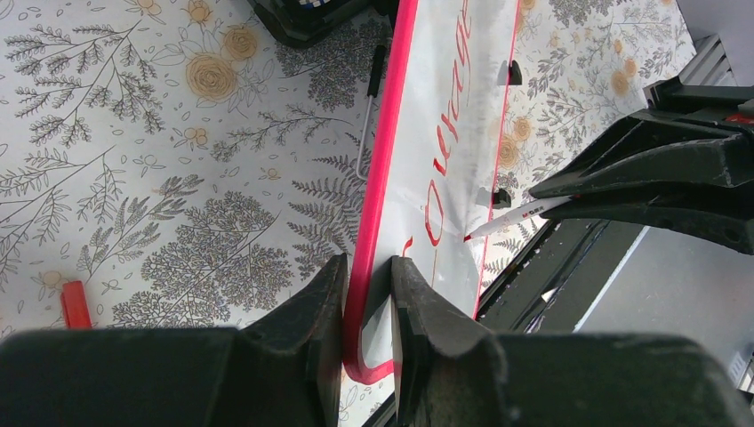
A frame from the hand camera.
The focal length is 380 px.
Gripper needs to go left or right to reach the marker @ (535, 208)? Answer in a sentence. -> Compared with the jaws, the marker @ (535, 208) is off to the right.
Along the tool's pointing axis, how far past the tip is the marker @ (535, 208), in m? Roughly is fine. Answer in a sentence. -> The forward offset of the marker @ (535, 208) from the gripper's fingertips along the approach axis is 0.09 m.
